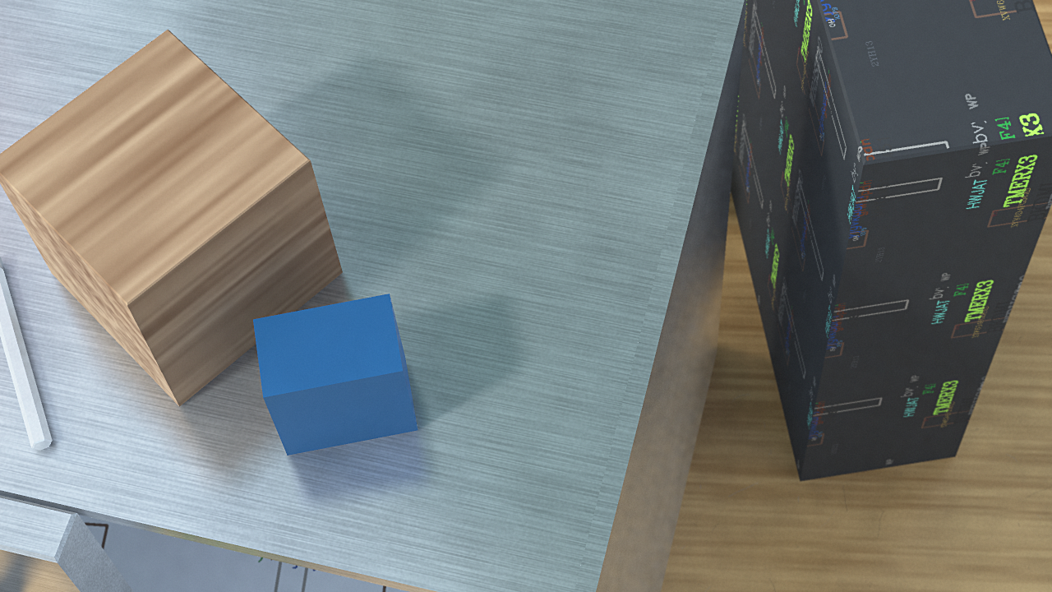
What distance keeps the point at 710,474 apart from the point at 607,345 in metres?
0.250

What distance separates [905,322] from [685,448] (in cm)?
10.5

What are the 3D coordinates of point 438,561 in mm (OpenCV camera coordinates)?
(-22, 67, 461)

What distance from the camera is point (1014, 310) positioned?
0.753 m

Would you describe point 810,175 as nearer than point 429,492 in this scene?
No

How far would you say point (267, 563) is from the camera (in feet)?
2.206

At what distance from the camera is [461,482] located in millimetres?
471

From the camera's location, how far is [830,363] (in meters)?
0.630

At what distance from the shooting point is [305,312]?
457 millimetres

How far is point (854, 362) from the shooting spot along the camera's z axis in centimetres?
63.2

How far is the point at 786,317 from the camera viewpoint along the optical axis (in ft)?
2.268

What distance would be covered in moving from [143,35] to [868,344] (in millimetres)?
260

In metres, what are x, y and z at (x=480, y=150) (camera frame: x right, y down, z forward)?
(-0.013, -0.041, 0.519)

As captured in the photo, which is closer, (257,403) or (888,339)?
(257,403)

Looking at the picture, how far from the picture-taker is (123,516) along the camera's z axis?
1.546ft

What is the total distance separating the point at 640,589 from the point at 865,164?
0.166 m

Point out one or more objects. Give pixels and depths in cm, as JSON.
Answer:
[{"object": "block", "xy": [334, 374], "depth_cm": 44.8}]

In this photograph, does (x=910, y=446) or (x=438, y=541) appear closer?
(x=438, y=541)
